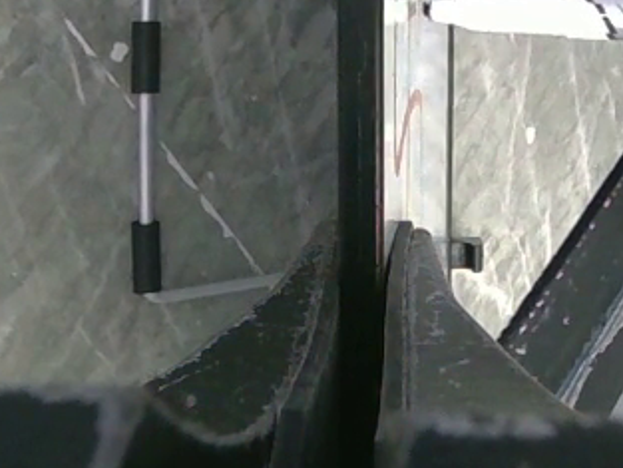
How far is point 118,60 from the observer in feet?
1.041

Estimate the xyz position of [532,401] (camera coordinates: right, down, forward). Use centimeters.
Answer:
(2.0, 1.5, 7.7)

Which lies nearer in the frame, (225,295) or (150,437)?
(150,437)

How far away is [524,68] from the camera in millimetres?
458

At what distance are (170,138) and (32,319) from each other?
8.1 cm

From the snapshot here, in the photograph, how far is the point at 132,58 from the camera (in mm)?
320

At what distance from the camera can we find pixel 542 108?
1.552 ft

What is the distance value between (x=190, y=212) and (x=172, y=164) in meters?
0.021

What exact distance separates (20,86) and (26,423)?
11.07 inches

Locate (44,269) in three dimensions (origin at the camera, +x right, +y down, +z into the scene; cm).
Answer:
(-9.1, 1.1, 31.4)

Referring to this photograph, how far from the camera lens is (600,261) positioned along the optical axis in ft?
1.718

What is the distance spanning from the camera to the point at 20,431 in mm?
36

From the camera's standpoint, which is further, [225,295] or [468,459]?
[225,295]

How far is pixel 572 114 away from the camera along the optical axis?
490mm

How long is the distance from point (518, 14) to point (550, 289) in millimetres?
351

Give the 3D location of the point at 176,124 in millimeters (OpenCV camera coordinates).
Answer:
(-51, -43, 336)

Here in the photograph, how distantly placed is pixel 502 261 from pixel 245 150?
0.181 m

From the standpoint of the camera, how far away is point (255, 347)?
9.3cm

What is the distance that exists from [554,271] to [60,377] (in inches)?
11.53

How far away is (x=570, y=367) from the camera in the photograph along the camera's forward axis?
520 millimetres
